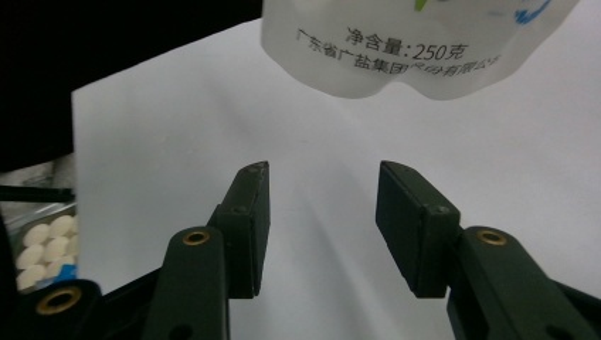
### What depth does the camera see the point at (167, 238) at?
Maybe 7 in.

### Camera-to-point at (447, 237) range?
Depth: 3 in.

### Which one is deeper in the image, the point at (141, 174) or the point at (238, 322)?
the point at (141, 174)

### What is the depth value of the point at (357, 250)?
Roughly 6 in from the viewpoint.

### distance camera the point at (515, 218)
Close to 6 in.

